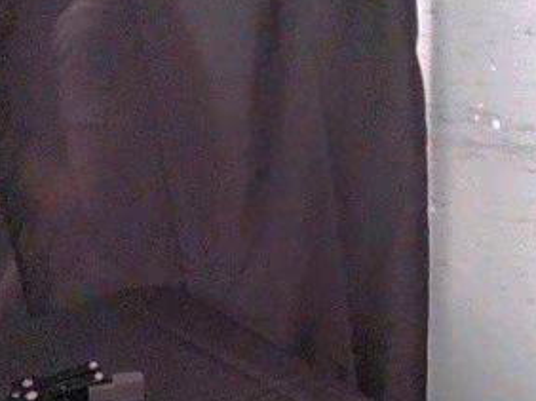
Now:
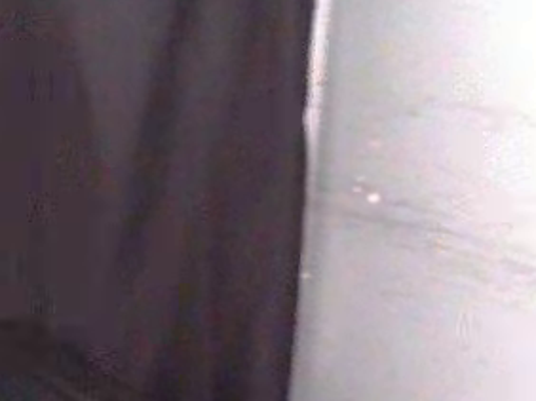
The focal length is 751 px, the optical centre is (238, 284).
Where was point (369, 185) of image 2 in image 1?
[489, 111]
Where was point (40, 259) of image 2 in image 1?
[174, 224]
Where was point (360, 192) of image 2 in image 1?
[480, 120]
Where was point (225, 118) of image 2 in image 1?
[335, 64]
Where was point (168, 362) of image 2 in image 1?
[304, 307]
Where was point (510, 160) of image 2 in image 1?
out of view
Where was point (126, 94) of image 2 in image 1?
[235, 55]
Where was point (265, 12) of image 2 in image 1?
out of view
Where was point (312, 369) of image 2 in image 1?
[448, 300]
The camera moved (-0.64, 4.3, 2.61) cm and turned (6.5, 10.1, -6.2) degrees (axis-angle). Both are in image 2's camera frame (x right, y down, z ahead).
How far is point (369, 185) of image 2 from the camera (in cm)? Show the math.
Match in image 1: (489, 111)
Lens distortion: small
Without the rotation = (489, 111) rotated by (-6.5, -10.1, 6.2) degrees = (357, 224)
Shift in y = 224 − 185 = 39 px
Pixels from centre = 224 − 284 = -60 px
Depth = (focal length × move down − pixels from centre × move ahead) ÷ shift = (751 × 4.3 − (-60) × 2.61) ÷ 39 = (3229.3 − (-156.6)) ÷ 39 = 3385.9 ÷ 39 = 86.8 cm
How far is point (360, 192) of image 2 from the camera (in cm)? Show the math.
Match in image 1: (480, 120)
Lens distortion: small
Without the rotation = (480, 120) rotated by (-6.5, -10.1, 6.2) degrees = (349, 231)
Shift in y = 231 − 192 = 39 px
Pixels from centre = 231 − 284 = -53 px
Depth = (focal length × move down − pixels from centre × move ahead) ÷ shift = (751 × 4.3 − (-53) × 2.61) ÷ 39 = (3229.3 − (-138.33)) ÷ 39 = 3367.63 ÷ 39 = 86.3 cm
